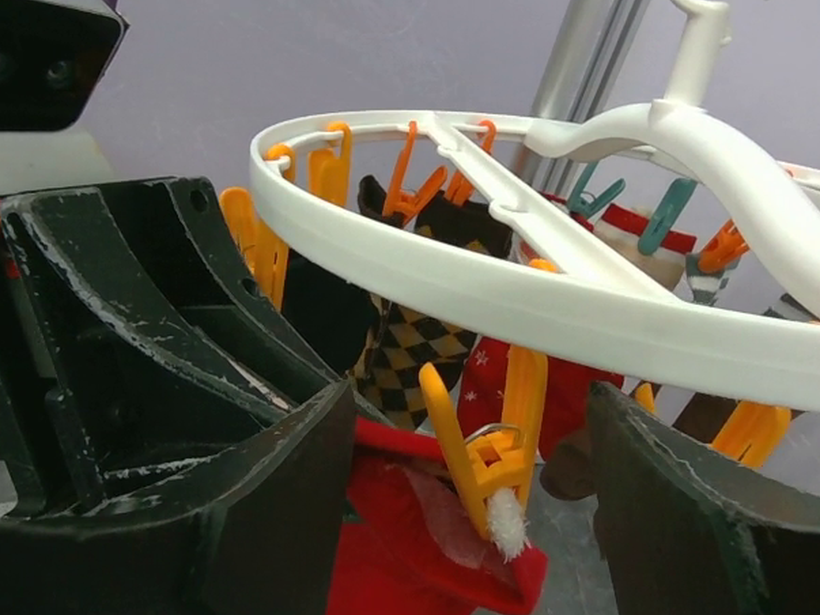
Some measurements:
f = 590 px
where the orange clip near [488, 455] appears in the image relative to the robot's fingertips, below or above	Below.
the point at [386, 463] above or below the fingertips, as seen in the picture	Below.
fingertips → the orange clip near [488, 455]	0.7 inches.
